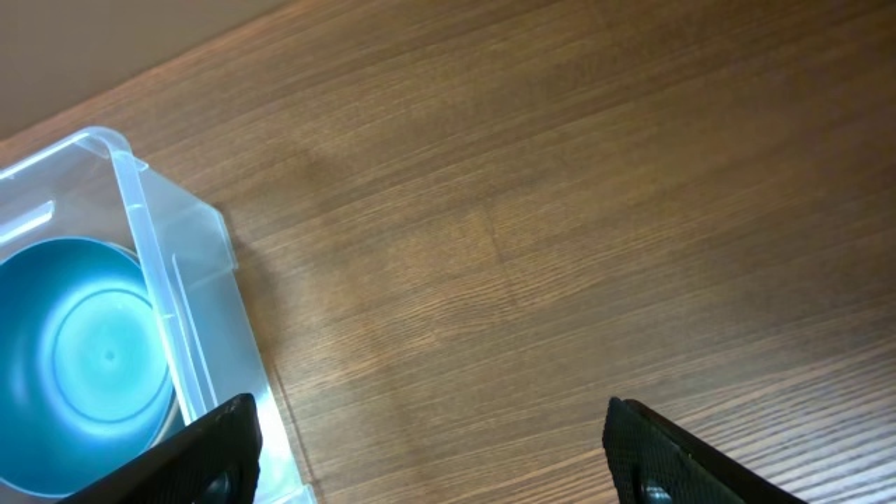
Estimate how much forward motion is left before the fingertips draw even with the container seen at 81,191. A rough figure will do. 0.27 m
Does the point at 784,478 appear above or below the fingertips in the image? Below
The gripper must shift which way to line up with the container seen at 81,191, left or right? Left
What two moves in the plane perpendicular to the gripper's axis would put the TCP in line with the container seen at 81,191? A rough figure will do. Left: 0.29 m / down: 0.03 m
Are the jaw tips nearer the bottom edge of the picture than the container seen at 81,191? Yes
